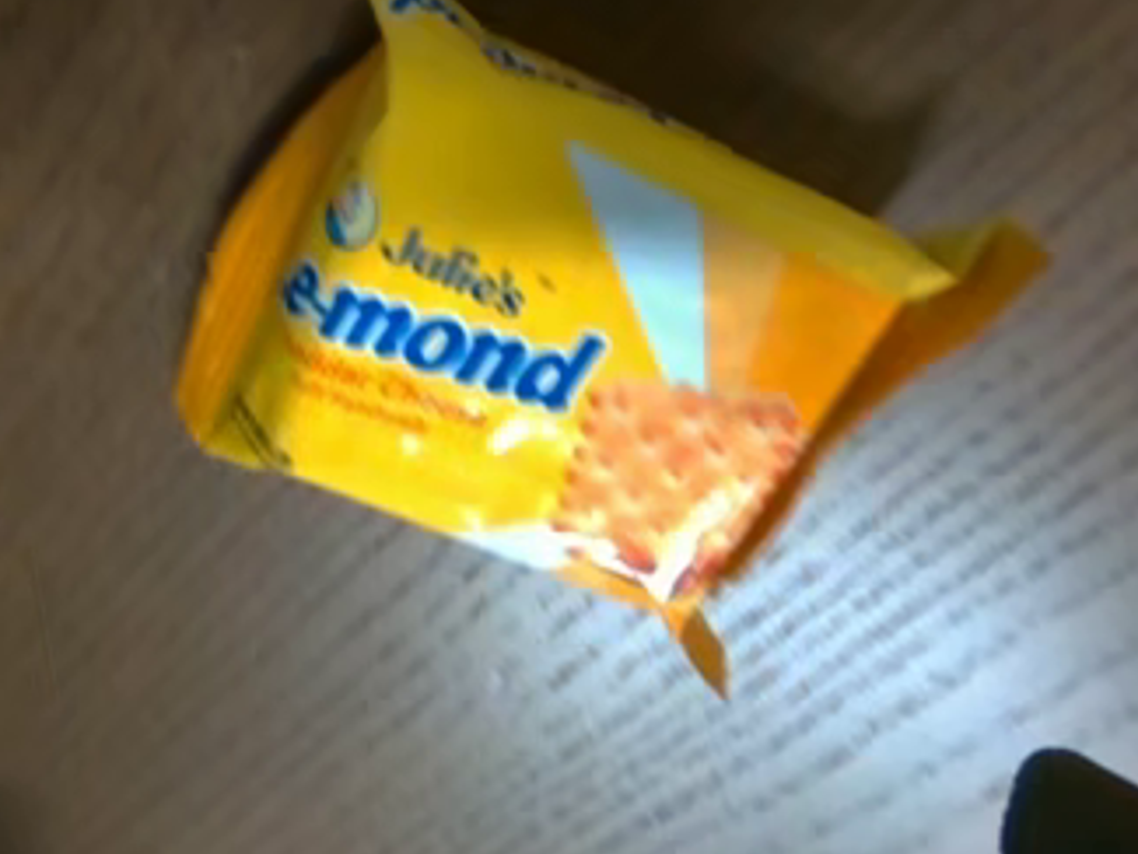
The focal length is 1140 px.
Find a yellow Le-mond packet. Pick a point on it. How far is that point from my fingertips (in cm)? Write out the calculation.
Where the fingertips would meet: pixel (466, 846), depth ≈ 9.5 cm
Yellow Le-mond packet: pixel (554, 330), depth ≈ 11.2 cm
Forward = object depth - fingertip depth = 11.2 - 9.5 = 1.7 cm
Right of the fingertips ≈ 0.9 cm
Down from the fingertips ≈ -4.5 cm
Total distance = √(forward² + right² + down²) = √(1.7² + 0.9² + (-4.5)²) = 4.9 cm
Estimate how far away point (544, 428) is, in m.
0.116
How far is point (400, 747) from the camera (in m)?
0.168
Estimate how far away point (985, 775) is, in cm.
15.9
